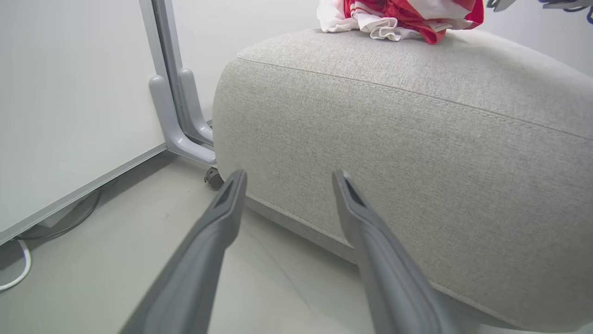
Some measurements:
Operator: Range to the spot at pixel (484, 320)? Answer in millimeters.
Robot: Around 290 millimeters.
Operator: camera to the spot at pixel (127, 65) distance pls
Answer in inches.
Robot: 17.2 inches.
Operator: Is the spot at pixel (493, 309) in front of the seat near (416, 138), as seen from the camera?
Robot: no
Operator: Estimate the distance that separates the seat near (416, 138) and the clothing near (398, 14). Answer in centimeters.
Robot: Roughly 19.2 centimeters in a straight line.
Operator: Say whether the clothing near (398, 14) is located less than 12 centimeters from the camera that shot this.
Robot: no
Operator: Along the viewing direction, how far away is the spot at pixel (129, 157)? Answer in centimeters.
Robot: Somewhere near 50.3 centimeters.
